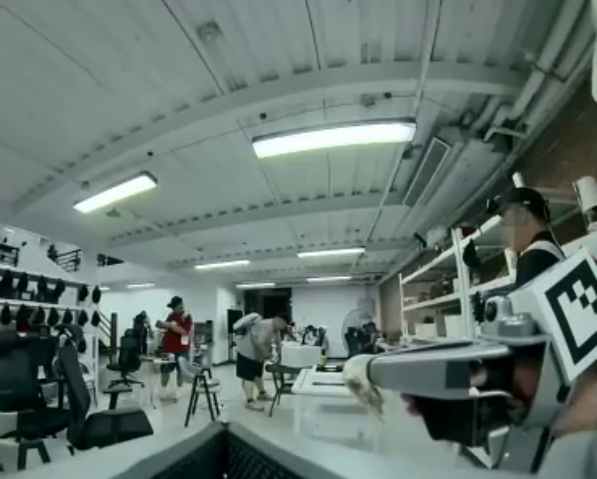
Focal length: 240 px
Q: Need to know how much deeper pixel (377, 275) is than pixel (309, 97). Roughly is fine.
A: approximately 3.5 meters
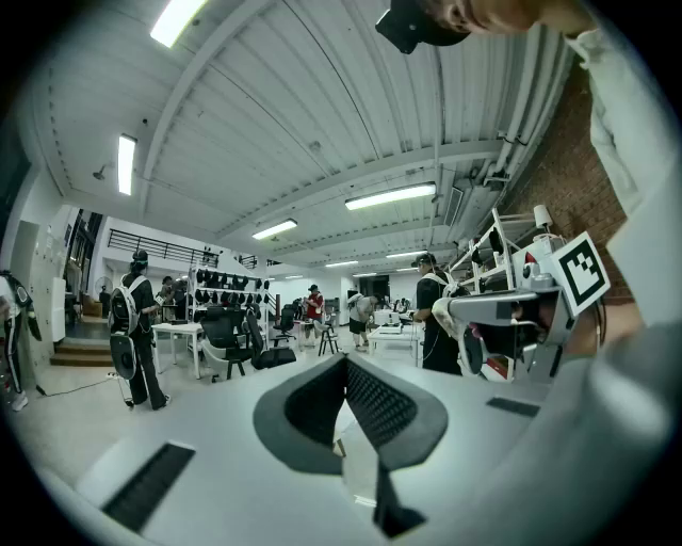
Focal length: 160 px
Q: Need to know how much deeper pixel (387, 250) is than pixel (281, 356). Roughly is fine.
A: approximately 2.8 meters
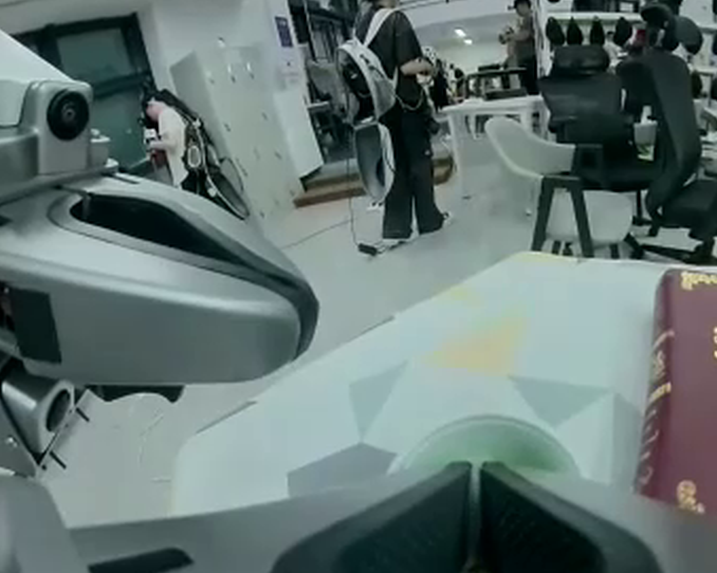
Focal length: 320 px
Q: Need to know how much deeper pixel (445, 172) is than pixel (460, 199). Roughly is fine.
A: approximately 0.6 meters
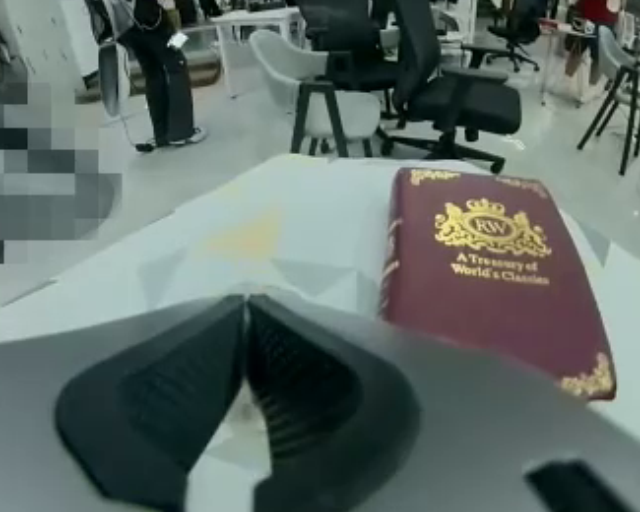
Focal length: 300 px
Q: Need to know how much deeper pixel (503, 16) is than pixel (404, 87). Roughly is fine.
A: approximately 3.0 meters
